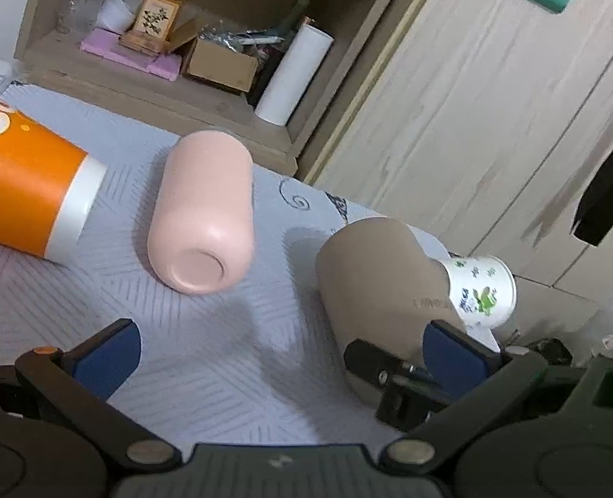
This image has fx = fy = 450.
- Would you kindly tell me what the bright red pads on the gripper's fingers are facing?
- The pads on the gripper's fingers are actually dark blue rather than bright red, and they face inwards towards each other.
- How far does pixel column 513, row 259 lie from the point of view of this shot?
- about 90.2 cm
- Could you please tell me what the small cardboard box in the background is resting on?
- The small cardboard box is resting on a wooden shelf.
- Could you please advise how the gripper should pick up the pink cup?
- Please close the jaws gently around its rounded sides, as squeezing too hard could deform it or make it slip.
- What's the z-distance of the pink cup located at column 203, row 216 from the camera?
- about 22.5 cm
